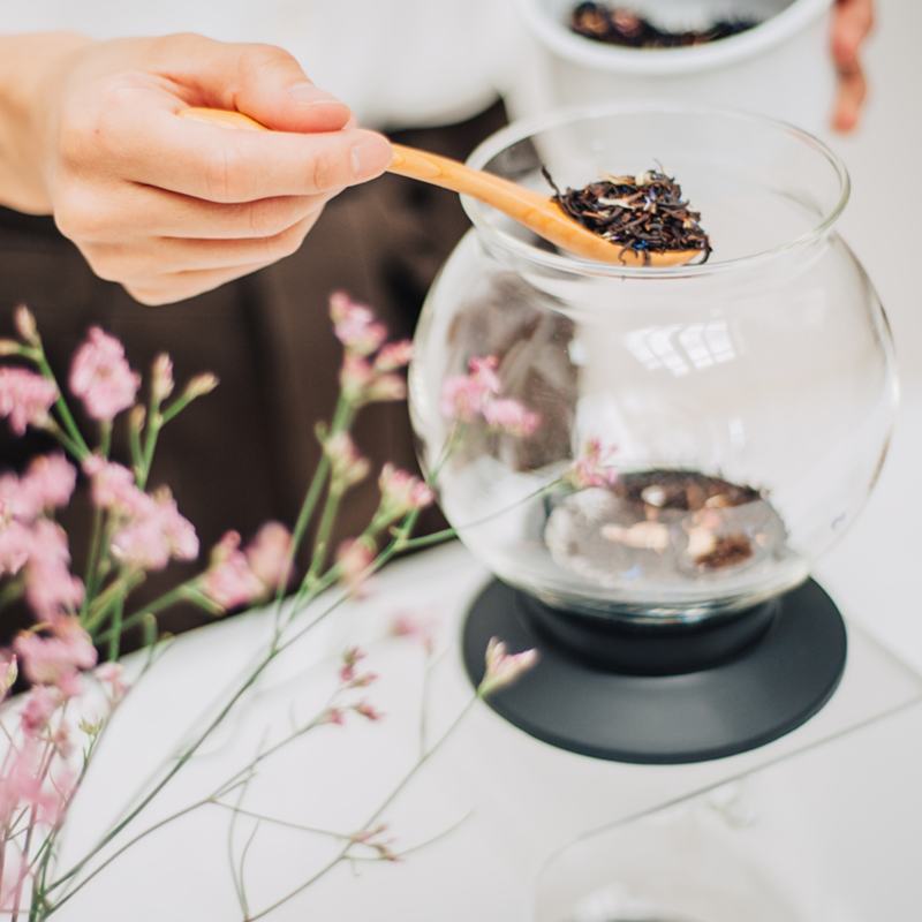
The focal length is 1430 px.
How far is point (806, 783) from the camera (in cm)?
38.2
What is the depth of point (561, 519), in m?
0.377
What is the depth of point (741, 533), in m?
0.358
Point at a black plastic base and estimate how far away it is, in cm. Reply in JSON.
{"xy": [660, 704], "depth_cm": 37.1}
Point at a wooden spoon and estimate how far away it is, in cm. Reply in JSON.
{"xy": [492, 196], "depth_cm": 35.9}
